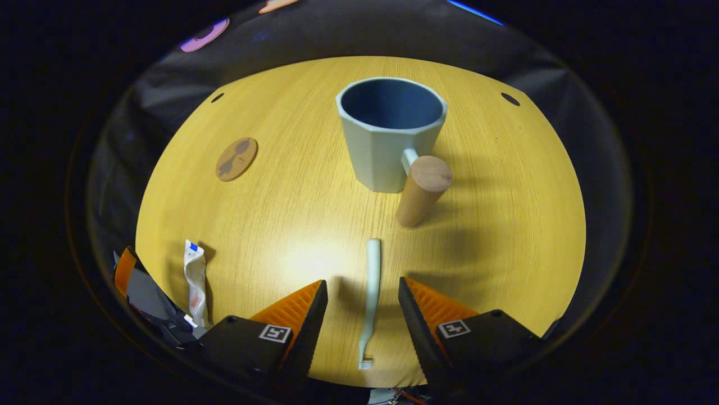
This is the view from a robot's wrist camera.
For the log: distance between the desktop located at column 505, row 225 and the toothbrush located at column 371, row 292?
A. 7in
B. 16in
A
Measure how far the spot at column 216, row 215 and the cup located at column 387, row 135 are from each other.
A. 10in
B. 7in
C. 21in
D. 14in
A
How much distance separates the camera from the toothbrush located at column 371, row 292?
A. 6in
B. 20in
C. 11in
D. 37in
A
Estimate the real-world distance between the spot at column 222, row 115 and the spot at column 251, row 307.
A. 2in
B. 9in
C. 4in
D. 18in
D
